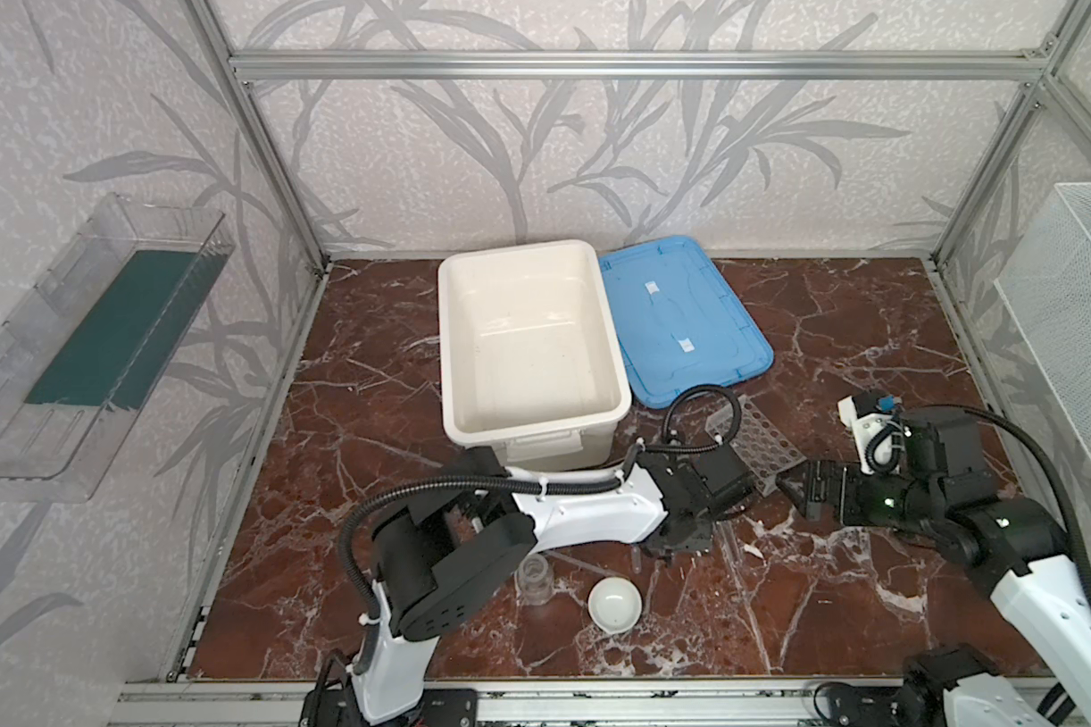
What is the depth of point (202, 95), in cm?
93.5
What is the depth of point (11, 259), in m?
0.635
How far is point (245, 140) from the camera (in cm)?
103.8
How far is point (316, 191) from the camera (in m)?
1.163
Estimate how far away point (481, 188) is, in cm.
116.9
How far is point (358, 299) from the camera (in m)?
1.179
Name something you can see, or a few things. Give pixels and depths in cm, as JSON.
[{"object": "white plastic bin", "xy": [534, 374], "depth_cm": 106.6}, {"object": "blue plastic lid", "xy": [683, 330], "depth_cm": 112.0}]
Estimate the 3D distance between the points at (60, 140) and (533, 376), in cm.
65.5
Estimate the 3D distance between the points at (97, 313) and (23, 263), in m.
0.093
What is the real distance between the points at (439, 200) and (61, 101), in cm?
56.3
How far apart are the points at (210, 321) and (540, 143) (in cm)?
57.3
